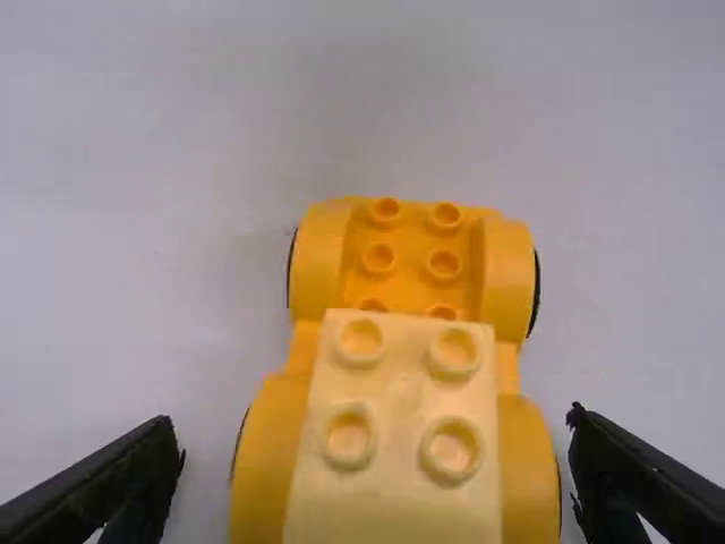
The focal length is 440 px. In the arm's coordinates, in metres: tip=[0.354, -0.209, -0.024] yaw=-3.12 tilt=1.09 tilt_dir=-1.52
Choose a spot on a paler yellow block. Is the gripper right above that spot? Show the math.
Paler yellow block: at (391, 453)
Where the gripper would land: (374, 436)
Error right in the image ≈ 0.004 m
Error up in the image ≈ -0.010 m
Image right, in the arm's axes = (cos(yaw), sin(yaw)) = (cos(-3.12), sin(-3.12)) = (-1.000, -0.022)
Image up, in the arm's axes = (-sin(yaw), cos(yaw)) = (0.022, -1.000)
Move = error right * image right + error up * image up = 0.004 * (-1.000, -0.022) + (-0.010) * (0.022, -1.000) = (-0.004, 0.010) m
Goal = tip + move = (0.354, -0.209) + (-0.004, 0.010) = (0.350, -0.199) m
Length of the move = sqrt((-0.004)^2 + 0.010^2) = 0.011 m
Lined up (within 0.02 m)? 0.011 < 0.02, so yes
